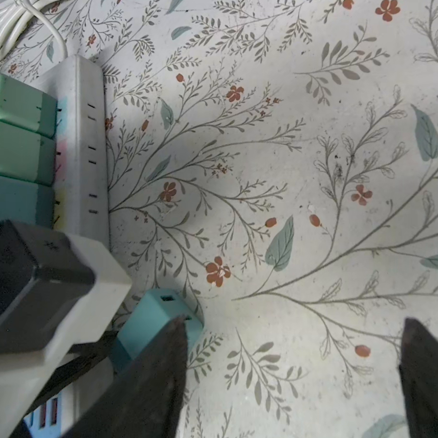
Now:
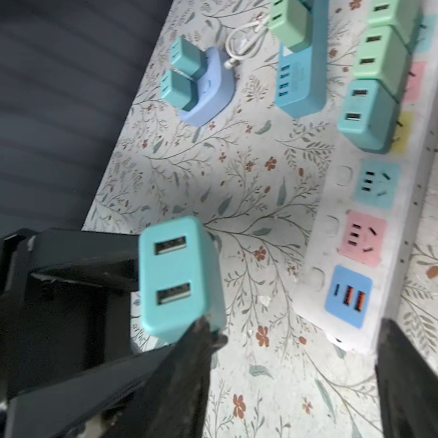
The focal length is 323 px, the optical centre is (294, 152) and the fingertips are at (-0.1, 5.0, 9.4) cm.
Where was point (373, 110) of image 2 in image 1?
out of view
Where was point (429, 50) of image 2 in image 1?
[66, 128]
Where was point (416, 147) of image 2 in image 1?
[74, 216]
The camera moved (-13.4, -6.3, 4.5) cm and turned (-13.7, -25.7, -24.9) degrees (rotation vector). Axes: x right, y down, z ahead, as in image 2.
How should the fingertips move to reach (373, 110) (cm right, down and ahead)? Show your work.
In image 1: out of view, so can't triangulate
Estimated depth ≈ 23.1 cm
Right of the camera ≈ 5.7 cm
Down from the camera ≈ -2.8 cm
From the fingertips = (right, down, depth) − fingertips = (5.7, -2.8, 23.1) − (-0.1, 5.0, 9.4) = (5.8, -7.8, 13.7) cm
Between the fingers? no
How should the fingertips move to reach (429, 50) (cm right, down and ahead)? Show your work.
In image 1: (66, 128)
Lens distortion: small
With the camera's turn undone = (66, 128) rotated by (13.7, 25.7, 24.9) degrees = (270, 2)
Parallax in x = 270 − 429 = -159 px
Pixels from centre = 270 − 294 = -24 px
Depth = (focal length × move right − pixels from centre × move ahead) / parallax = (323 × (-13.4) − (-24) × 4.5) / (-159) = (-4328.2 − (-108)) / (-159) = -4220.2 / (-159) = 26.5 cm
Right of the camera ≈ 11.2 cm
Down from the camera ≈ -7.8 cm
From the fingertips = (right, down, depth) − fingertips = (11.2, -7.8, 26.5) − (-0.1, 5.0, 9.4) = (11.3, -12.8, 17.1) cm
Between the fingers? no
